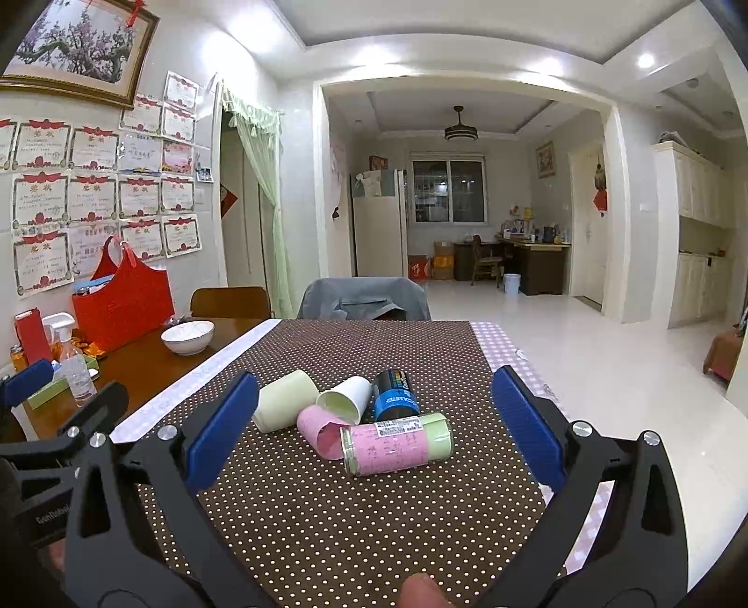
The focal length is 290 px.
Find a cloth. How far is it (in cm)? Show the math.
Location: (359, 298)
Endpoints: (303, 298), (426, 299)
Size in the image = sqrt((426 - 303)^2 + (299 - 298)^2) = 123 px
Actual size ≈ 49.8 cm
Depth = focal length * actual size / size in the image = 290 * 49.8 / 123 = 117.4 cm
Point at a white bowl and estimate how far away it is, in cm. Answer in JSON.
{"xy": [180, 345], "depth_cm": 63.2}
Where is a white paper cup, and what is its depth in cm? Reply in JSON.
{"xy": [284, 397], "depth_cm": 39.2}
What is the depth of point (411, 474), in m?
0.310
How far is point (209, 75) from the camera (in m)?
1.216
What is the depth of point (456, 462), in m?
0.324
